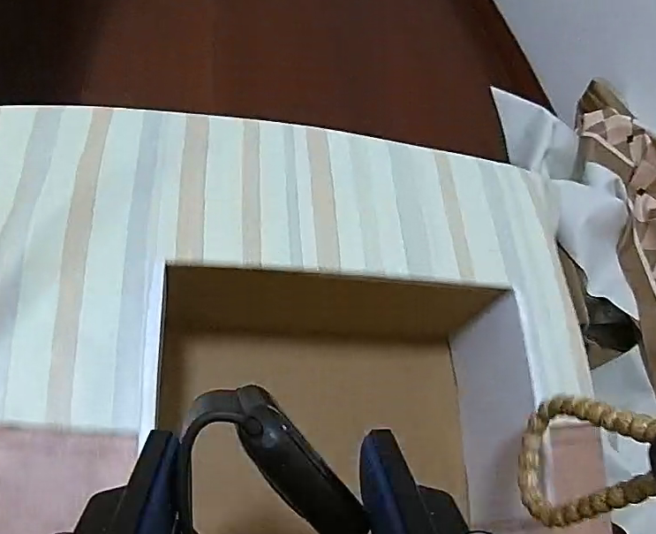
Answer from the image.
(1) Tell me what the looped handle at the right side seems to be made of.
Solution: It seems to be made of twisted, tan-coloured rope or cord.
(2) does the striped cloth at (0, 249) exceed 170 mm in distance from the camera
Yes or no?
Solution: yes
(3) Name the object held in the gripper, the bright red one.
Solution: It's black, not red: a curved, plastic-looking object.
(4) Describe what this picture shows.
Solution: A gripper holds a curved black object over an open box with a brown interior, which sits on a striped covering on a dark reddish-brown surface, with a rope loop and crumpled material to the right.
